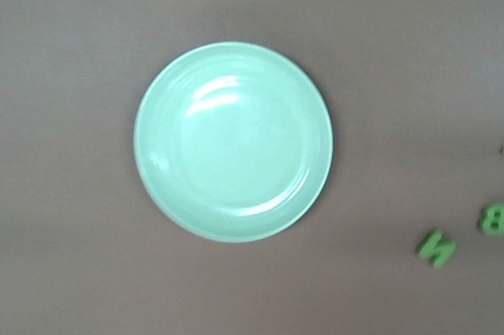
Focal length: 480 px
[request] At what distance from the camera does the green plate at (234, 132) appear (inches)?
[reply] Roughly 19.7 in.
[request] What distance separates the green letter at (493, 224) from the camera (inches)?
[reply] Its depth is about 20.3 in.
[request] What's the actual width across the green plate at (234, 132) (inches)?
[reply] Around 7.8 in across.
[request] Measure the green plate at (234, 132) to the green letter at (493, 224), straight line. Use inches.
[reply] It's about 11.6 in.
